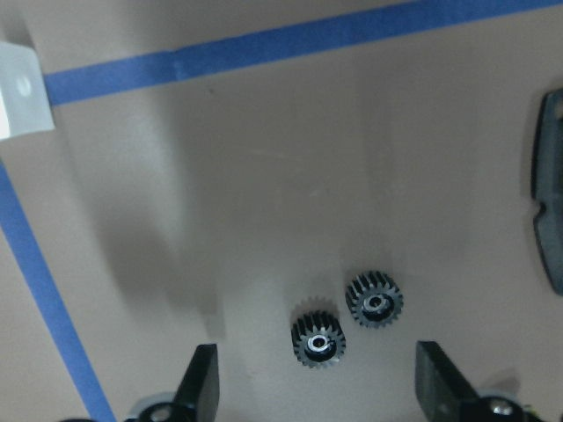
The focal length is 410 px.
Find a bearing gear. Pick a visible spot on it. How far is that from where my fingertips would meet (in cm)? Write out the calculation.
Where the fingertips would meet: pixel (315, 358), depth ≈ 16.0 cm
Bearing gear: pixel (374, 298), depth ≈ 16.8 cm
Forward = object depth − fingertip depth = 16.8 − 16.0 = 0.8 cm
Right of the fingertips ≈ 2.5 cm
Down from the fingertips ≈ -2.2 cm
Distance = √(forward² + right² + down²) = √(0.8² + 2.5² + (-2.2)²) = 3.4 cm
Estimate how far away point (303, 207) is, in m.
0.158
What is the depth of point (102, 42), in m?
0.132
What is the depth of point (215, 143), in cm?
14.6
